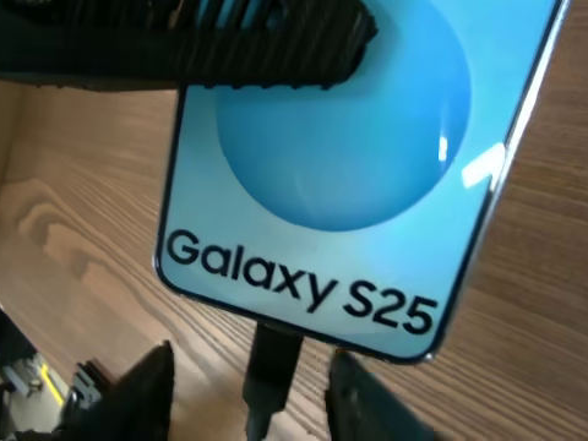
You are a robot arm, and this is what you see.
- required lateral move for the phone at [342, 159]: Right
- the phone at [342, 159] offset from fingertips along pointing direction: 1.1 centimetres
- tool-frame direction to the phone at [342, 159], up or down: Up
